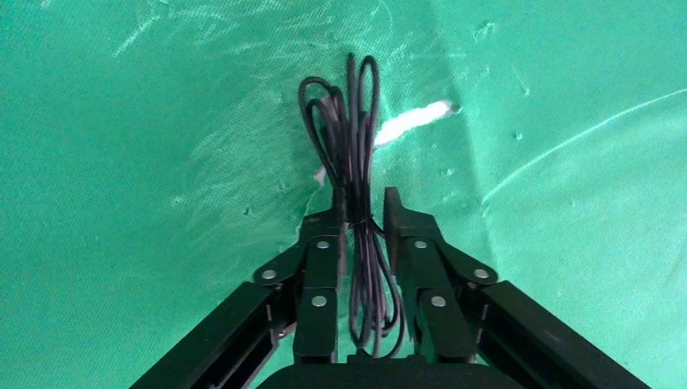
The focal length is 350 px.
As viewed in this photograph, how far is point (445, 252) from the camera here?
4.24 inches

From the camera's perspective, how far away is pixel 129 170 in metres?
0.150

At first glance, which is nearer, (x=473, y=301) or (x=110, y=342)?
(x=473, y=301)

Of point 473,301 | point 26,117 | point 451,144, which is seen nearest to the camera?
point 473,301

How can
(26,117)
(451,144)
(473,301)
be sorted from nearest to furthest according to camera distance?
(473,301) → (26,117) → (451,144)

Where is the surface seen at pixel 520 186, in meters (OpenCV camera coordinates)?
(0.098, -0.007, 0.197)

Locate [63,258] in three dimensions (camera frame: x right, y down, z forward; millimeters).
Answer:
(-120, 26, 149)

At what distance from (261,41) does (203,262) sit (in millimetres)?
103

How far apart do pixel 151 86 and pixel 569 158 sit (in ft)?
0.719

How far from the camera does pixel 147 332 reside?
160mm

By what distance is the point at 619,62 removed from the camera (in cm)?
20.1

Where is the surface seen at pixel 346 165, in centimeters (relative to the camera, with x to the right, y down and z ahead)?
(0.0, -1.4, 15.2)

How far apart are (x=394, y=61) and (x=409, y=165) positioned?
52 millimetres

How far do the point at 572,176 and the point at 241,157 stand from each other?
7.27 inches

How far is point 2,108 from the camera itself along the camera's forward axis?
137mm

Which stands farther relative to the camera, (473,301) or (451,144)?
(451,144)

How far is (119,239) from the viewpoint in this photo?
15.3 centimetres

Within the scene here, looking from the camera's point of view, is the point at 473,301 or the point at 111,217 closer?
the point at 473,301

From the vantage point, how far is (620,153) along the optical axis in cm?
20.9

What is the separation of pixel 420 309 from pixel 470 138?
0.125 m

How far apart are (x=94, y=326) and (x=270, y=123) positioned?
11.9 cm

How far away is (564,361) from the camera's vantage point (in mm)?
71

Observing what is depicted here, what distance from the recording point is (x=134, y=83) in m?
0.146
